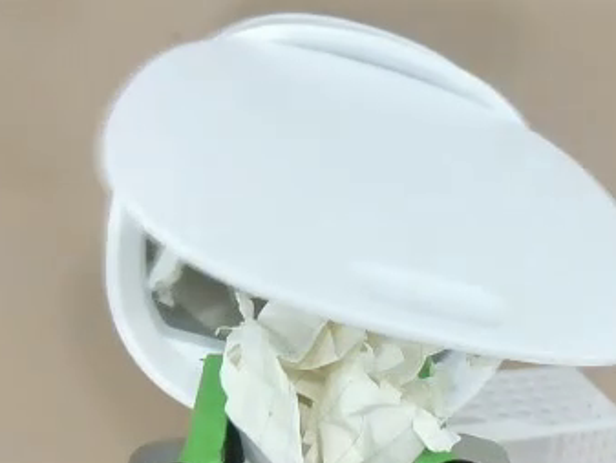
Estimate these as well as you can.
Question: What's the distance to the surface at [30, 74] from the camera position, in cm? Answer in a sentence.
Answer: The distance from the camera to the surface at [30, 74] is 30.7 centimetres.

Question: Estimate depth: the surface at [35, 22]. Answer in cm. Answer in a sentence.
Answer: The z-distance from the camera to the surface at [35, 22] is 29.9 centimetres.

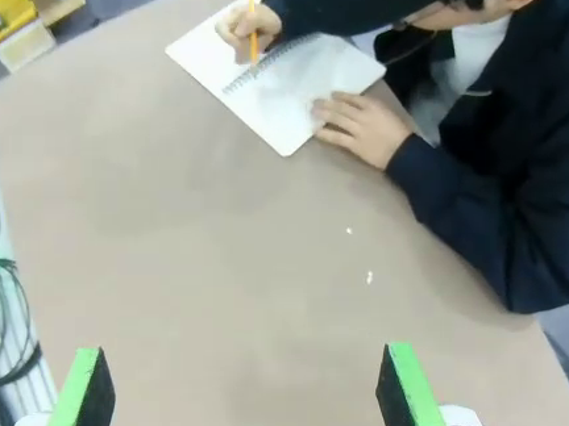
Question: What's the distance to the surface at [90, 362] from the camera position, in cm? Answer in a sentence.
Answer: The distance from the camera to the surface at [90, 362] is 11.7 centimetres.

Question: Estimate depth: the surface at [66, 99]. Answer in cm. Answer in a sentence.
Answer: The z-distance from the camera to the surface at [66, 99] is 71.2 centimetres.

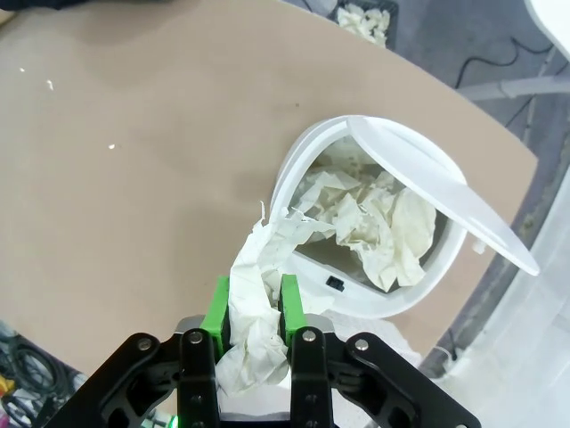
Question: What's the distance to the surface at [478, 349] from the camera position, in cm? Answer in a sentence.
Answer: The distance from the camera to the surface at [478, 349] is 131.2 centimetres.

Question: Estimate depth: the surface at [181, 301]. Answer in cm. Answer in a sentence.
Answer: The z-distance from the camera to the surface at [181, 301] is 38.0 centimetres.

